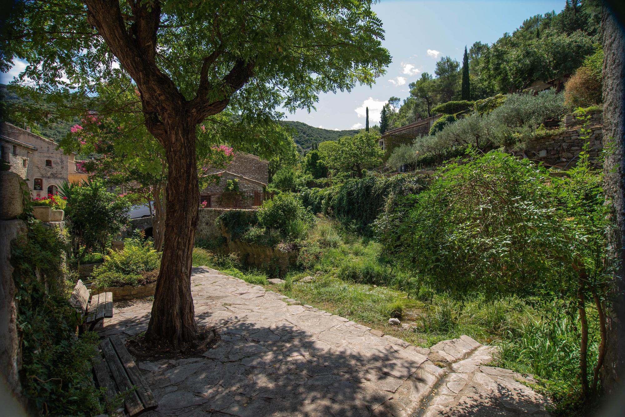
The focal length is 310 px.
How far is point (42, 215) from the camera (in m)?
4.906
